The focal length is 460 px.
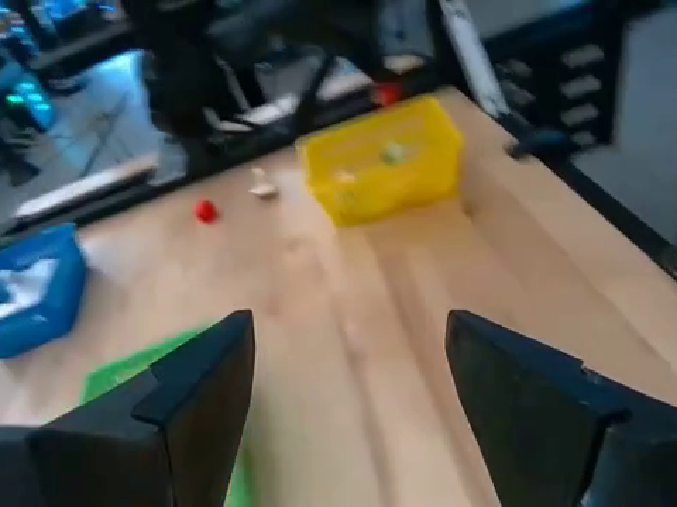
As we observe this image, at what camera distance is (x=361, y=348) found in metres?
0.35

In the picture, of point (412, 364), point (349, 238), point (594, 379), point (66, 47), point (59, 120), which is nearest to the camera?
point (594, 379)

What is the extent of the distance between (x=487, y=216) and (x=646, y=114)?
1715 millimetres

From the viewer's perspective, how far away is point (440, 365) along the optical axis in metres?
0.32

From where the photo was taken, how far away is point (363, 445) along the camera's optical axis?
11.66 inches

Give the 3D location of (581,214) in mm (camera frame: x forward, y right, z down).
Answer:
(386, 200, -32)

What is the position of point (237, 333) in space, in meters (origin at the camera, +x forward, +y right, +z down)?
(0.091, -0.020, 0.016)

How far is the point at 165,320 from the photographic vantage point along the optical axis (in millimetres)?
445

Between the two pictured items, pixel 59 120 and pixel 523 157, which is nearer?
pixel 523 157

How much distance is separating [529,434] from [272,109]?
0.69 meters

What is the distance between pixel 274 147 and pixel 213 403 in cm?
59.4

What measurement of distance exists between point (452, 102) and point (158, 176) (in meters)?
0.42

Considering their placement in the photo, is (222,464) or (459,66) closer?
(222,464)

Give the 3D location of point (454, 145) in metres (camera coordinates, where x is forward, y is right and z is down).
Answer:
(0.421, 0.105, -0.098)

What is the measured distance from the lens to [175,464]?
2.43 inches

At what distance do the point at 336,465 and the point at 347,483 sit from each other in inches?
0.57

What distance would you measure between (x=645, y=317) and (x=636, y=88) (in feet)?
6.51

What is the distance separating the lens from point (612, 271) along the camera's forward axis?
338mm

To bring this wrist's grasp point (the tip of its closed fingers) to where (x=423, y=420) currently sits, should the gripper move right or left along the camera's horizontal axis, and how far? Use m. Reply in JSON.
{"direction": "right", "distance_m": 0.051}

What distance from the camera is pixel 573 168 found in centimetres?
43.0

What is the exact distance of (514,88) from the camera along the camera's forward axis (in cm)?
64.0

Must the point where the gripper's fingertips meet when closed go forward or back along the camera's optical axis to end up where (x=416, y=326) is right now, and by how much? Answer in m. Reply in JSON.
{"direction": "forward", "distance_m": 0.243}

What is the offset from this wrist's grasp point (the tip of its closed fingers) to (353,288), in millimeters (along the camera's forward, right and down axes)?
(293, 8, 10)

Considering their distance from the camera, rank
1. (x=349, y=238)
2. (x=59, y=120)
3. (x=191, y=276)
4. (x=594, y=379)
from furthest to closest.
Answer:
(x=59, y=120) > (x=191, y=276) > (x=349, y=238) > (x=594, y=379)

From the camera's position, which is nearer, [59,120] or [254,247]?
[254,247]

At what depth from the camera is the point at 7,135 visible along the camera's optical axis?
385.6cm

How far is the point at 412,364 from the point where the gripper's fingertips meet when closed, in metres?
0.23
